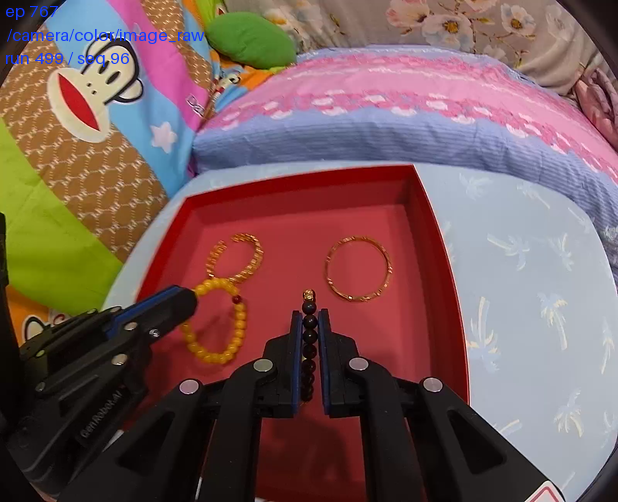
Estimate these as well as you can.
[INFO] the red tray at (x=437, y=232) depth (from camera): 14.1cm.
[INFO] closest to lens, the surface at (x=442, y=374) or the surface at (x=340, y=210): The surface at (x=442, y=374).
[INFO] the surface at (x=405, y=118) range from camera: 27.0cm.
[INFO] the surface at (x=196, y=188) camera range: 34.3cm.
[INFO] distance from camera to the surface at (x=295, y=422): 13.5cm.
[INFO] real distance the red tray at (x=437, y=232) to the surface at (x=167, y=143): 42.7cm.
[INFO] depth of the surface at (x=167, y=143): 32.9cm.
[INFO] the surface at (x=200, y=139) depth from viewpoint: 38.6cm.
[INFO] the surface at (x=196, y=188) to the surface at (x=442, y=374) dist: 39.2cm.
